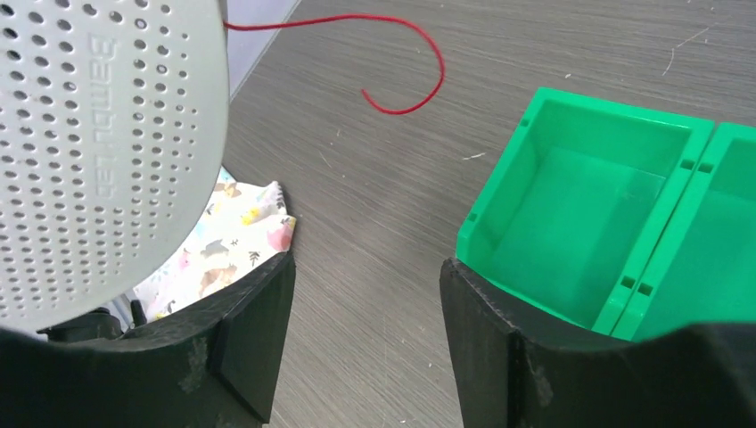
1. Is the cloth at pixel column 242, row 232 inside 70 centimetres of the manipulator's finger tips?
yes
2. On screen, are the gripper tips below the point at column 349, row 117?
Yes.
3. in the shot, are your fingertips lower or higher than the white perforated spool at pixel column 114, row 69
The fingertips are lower in the shot.
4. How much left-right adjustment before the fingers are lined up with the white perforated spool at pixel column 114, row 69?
2.2 inches to the left, approximately.
